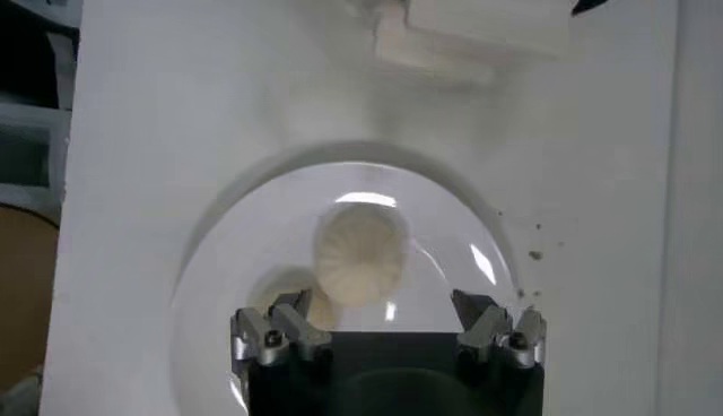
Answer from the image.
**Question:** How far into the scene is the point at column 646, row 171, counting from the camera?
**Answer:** 400 millimeters

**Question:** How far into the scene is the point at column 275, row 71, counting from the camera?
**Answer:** 345 millimeters

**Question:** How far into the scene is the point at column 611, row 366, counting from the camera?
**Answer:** 393 millimeters

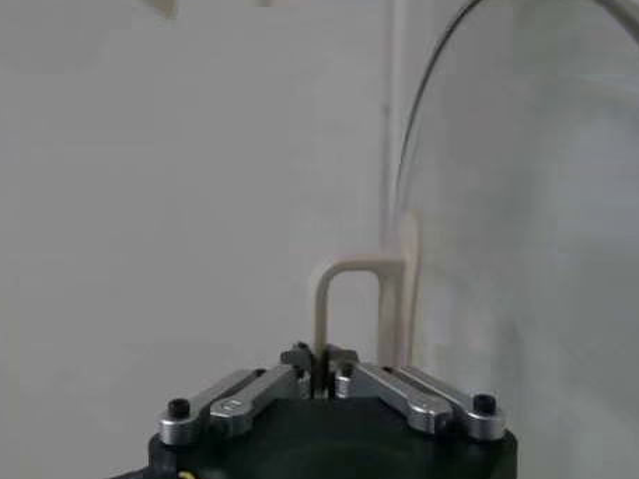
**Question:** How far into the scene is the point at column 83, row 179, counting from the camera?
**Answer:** 525 millimeters

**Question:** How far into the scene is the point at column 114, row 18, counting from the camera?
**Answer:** 502 millimeters

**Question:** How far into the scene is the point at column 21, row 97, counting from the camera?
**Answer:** 505 millimeters

